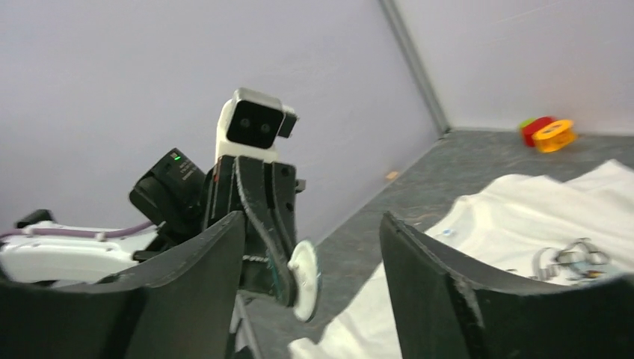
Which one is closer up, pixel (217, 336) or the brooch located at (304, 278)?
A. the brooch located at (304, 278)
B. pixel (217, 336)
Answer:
B. pixel (217, 336)
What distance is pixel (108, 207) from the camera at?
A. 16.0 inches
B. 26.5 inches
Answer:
B. 26.5 inches
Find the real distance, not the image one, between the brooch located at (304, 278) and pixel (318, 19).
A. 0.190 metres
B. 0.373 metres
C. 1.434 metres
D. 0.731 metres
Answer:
D. 0.731 metres
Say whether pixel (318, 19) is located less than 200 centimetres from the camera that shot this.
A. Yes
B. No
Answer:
A. Yes
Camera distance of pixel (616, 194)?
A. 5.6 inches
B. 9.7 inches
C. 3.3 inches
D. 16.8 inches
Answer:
D. 16.8 inches
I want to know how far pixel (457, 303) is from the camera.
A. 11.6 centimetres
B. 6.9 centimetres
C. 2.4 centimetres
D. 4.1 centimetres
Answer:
B. 6.9 centimetres
